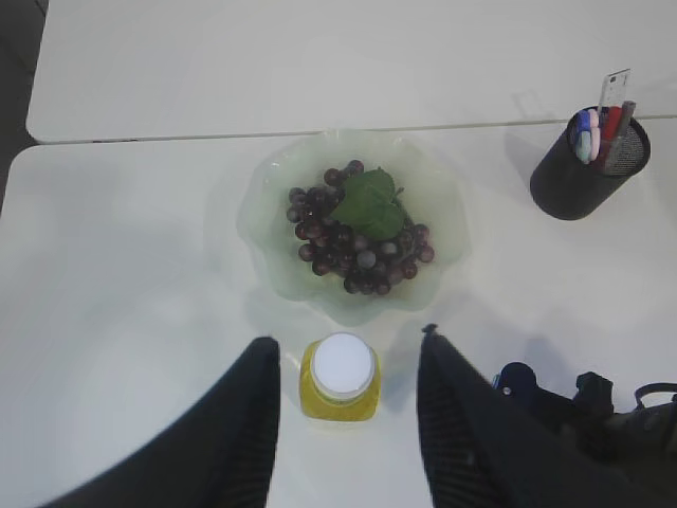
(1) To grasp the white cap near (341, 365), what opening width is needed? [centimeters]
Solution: 4.0 centimeters
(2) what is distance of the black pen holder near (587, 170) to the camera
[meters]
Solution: 0.511 meters
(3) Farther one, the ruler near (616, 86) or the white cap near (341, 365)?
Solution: the ruler
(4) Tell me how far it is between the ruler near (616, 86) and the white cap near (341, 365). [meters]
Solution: 0.395 meters
